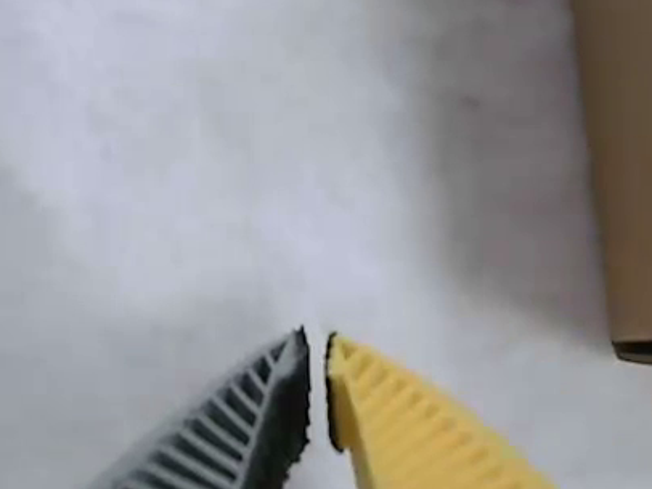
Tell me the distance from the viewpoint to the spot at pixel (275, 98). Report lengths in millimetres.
161 mm.
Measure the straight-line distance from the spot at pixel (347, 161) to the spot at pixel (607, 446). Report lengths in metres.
0.08 m.
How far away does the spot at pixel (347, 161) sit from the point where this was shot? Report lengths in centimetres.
16 cm.
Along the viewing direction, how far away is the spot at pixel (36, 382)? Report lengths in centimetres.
16 cm.
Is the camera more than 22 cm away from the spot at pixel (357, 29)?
No.
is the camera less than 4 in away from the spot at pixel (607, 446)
No.
